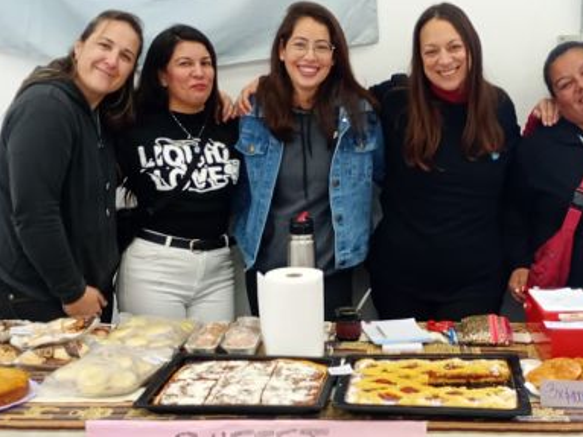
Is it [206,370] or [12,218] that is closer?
[206,370]

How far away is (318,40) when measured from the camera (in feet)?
7.61

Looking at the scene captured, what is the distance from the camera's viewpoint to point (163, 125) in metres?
2.47

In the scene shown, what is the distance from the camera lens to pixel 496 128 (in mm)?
2357

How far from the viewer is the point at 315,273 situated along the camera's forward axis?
174 centimetres

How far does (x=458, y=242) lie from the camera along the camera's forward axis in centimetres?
241

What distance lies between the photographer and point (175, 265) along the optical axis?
249 centimetres

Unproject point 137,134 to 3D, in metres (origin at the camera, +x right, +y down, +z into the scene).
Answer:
(-0.46, -0.25, 2.46)

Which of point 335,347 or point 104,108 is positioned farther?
point 104,108

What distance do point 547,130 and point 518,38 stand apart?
0.52 metres

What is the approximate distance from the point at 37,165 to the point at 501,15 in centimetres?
165

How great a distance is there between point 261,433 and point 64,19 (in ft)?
6.46

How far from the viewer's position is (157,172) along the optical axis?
244 cm

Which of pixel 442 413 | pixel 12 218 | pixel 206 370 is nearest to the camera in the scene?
pixel 442 413

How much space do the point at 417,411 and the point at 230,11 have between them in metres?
1.85

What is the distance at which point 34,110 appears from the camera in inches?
87.8

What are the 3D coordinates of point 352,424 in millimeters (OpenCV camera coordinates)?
(115, 387, 1459)

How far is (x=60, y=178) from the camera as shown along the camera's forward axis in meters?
2.24

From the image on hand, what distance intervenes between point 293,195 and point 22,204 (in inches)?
30.3

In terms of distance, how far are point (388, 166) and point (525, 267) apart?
0.56m

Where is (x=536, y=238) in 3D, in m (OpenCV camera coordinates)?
(0.79, 0.06, 2.47)

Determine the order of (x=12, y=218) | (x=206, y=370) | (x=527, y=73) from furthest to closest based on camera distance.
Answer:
(x=527, y=73) → (x=12, y=218) → (x=206, y=370)

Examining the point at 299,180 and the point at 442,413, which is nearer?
the point at 442,413
